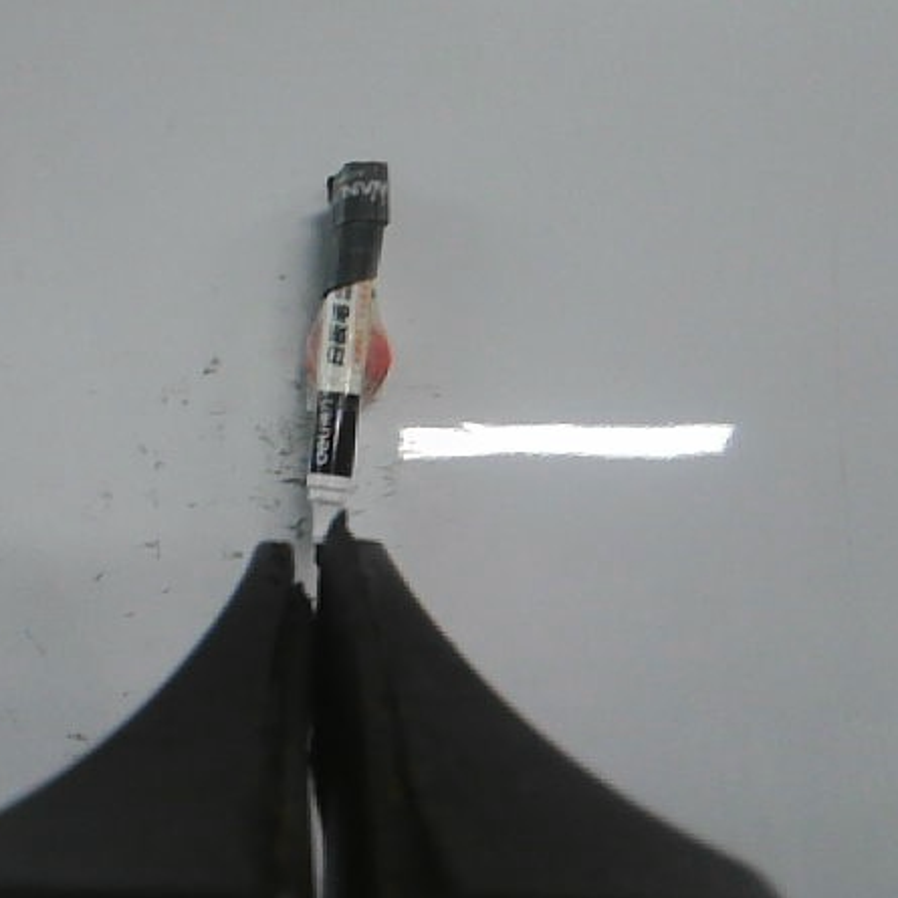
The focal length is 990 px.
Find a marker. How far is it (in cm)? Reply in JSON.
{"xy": [348, 352], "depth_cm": 32.5}
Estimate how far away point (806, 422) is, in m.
0.347
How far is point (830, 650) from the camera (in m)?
0.339
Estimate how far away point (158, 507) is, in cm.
34.7
